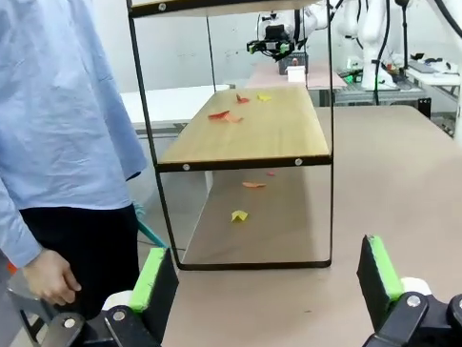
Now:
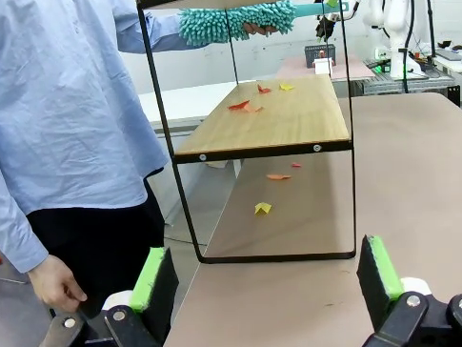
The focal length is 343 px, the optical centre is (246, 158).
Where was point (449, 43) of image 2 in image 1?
[421, 55]
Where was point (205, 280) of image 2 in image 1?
[185, 286]
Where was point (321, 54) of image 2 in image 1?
[294, 62]
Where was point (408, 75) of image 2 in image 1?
[379, 86]
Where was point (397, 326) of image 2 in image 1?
on the gripper
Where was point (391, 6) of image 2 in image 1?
[367, 17]
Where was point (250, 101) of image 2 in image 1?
[230, 111]
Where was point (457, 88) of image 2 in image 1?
[428, 100]
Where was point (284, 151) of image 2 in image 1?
[266, 163]
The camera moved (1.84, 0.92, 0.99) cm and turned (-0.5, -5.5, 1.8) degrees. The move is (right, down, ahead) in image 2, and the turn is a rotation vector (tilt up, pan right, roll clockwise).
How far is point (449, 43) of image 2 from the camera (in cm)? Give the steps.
In image 1: (421, 55)
Lens distortion: too large to triangulate
Depth by eye ~ 253.3 cm
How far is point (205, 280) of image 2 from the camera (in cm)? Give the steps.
In image 1: (185, 286)
Lens distortion: too large to triangulate
Depth by eye ~ 41.4 cm
